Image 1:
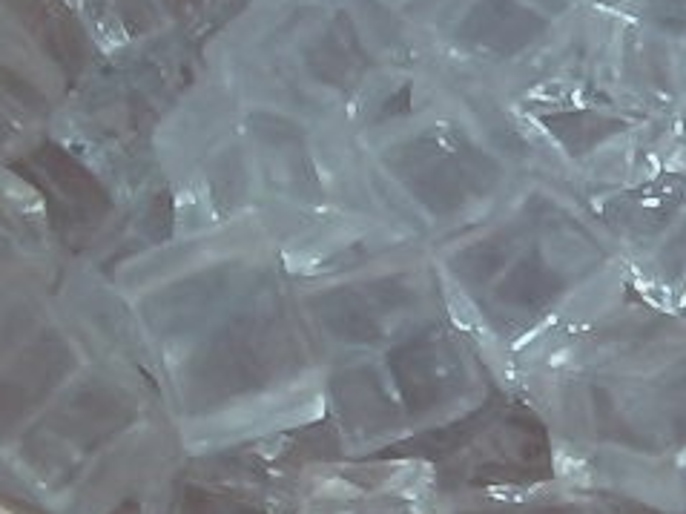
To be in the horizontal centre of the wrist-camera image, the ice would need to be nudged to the right.
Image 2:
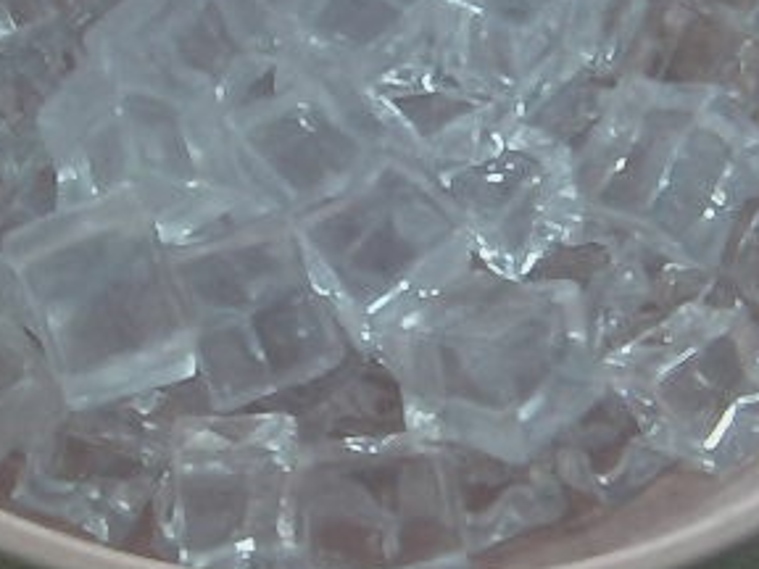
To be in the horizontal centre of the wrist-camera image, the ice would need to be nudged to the right.
